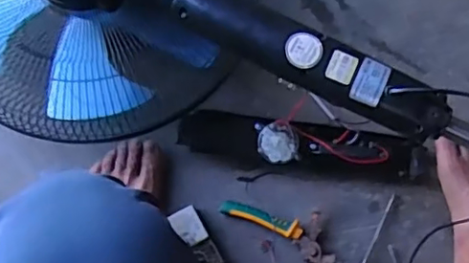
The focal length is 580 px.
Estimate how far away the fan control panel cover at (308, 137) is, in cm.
76.1
